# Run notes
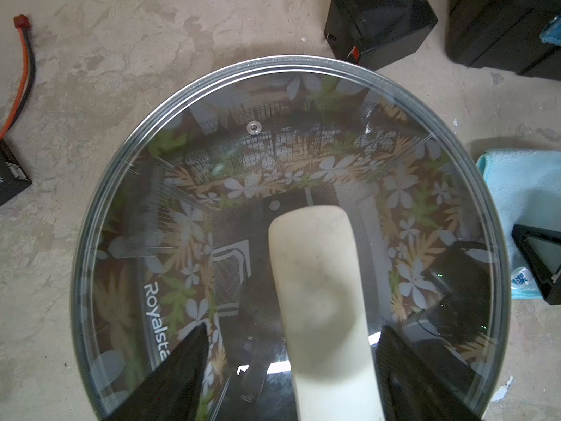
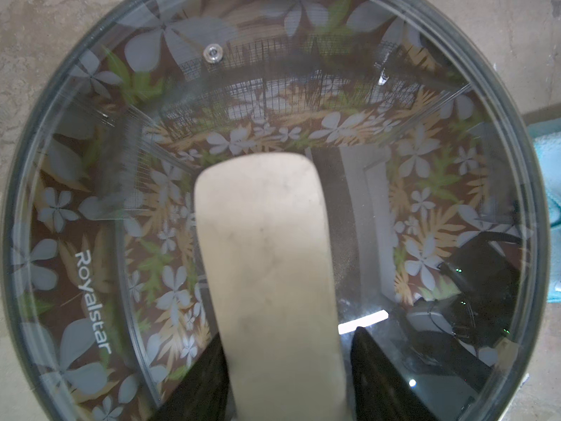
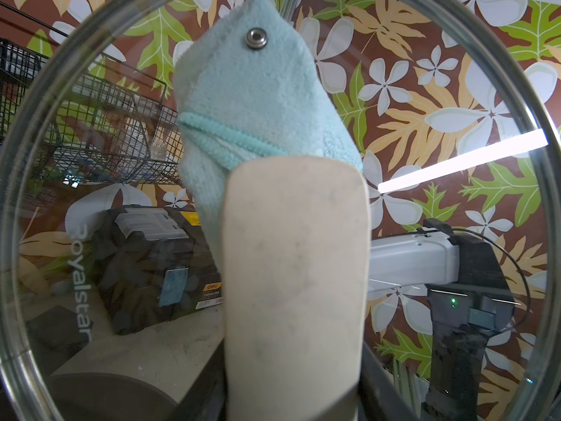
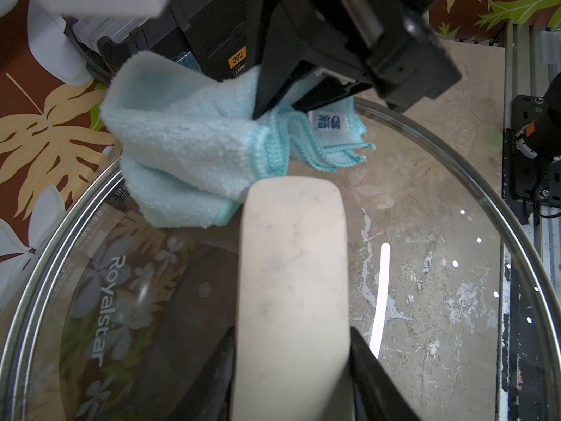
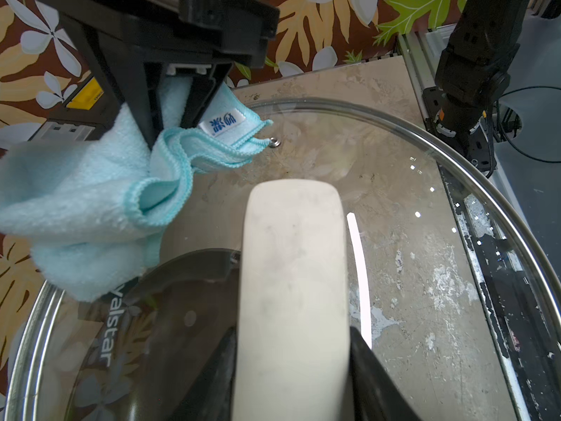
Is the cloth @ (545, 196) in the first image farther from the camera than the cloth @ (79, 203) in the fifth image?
Yes
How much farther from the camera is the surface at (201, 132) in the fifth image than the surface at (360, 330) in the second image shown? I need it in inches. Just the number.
2.4
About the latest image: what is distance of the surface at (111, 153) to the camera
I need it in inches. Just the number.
5.2
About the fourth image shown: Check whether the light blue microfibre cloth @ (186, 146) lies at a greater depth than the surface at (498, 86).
No
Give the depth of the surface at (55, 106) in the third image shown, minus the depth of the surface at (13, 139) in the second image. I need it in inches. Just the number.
-4.2
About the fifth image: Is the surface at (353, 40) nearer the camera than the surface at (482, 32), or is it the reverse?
surface at (482, 32)
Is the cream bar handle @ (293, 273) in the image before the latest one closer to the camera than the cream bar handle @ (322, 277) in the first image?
Yes
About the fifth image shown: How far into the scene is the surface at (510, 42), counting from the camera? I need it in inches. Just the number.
10.3
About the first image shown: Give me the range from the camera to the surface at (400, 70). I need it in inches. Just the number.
11.3
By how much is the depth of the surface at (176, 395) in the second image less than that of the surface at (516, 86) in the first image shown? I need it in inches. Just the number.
8.7
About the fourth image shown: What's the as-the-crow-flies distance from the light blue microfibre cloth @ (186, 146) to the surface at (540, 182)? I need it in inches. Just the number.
19.3
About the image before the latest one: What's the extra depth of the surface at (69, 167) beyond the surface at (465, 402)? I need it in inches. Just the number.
8.7
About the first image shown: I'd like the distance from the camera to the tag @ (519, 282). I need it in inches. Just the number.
9.8
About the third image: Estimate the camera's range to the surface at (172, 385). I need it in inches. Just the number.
16.8
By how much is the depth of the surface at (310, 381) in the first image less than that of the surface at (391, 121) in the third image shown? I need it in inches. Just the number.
21.6
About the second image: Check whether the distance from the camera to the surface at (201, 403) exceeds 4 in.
No
